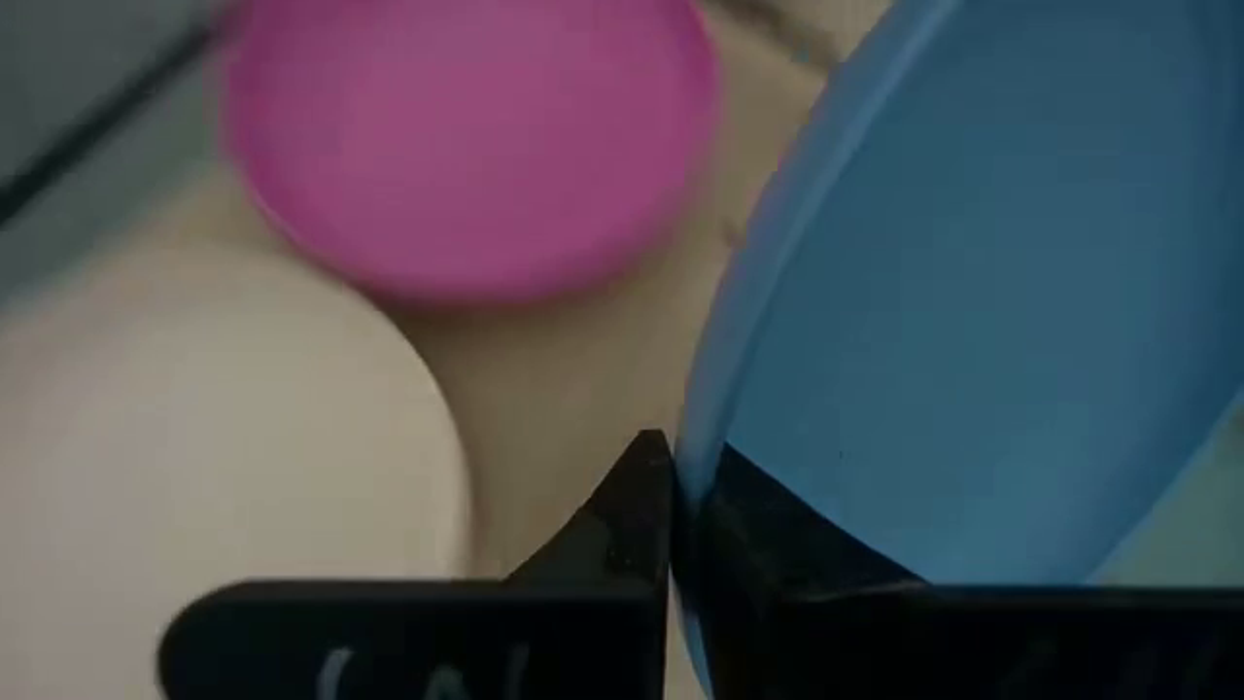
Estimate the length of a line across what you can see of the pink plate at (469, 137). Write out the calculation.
Physical size ≈ 19.7 cm
Edge pixels: (232, 150), (706, 150)
Size in pixels = 706 − 232 = 474 px
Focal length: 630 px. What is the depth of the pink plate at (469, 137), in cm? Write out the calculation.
Depth = focal length × physical size / size in pixels = 630 × 19.7 / 474 = 26.2 cm
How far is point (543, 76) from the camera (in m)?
0.293
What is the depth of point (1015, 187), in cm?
11.6
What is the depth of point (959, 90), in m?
0.100
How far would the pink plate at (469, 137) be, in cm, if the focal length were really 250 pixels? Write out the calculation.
Depth = focal length × physical size / size in pixels = 250 × 19.7 / 474 = 10.4 cm
